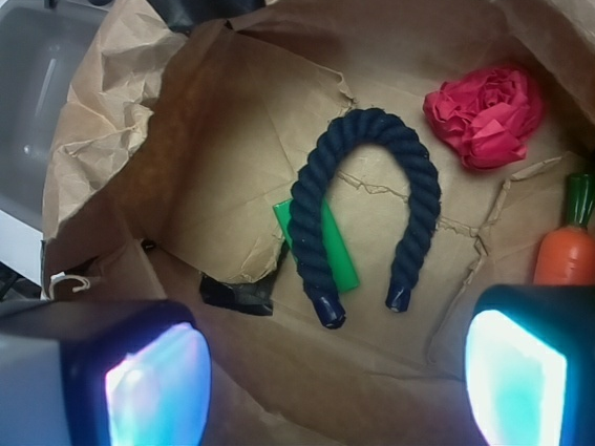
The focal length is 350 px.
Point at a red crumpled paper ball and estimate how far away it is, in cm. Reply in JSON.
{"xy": [484, 117], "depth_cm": 15.7}
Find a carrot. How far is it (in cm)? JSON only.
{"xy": [568, 250], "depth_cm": 17.9}
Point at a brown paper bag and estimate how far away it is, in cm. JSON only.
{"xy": [126, 131], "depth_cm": 12.9}
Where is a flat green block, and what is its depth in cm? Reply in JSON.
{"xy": [336, 252], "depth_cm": 19.9}
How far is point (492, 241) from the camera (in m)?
0.202
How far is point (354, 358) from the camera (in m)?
0.214
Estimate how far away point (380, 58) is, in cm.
20.8
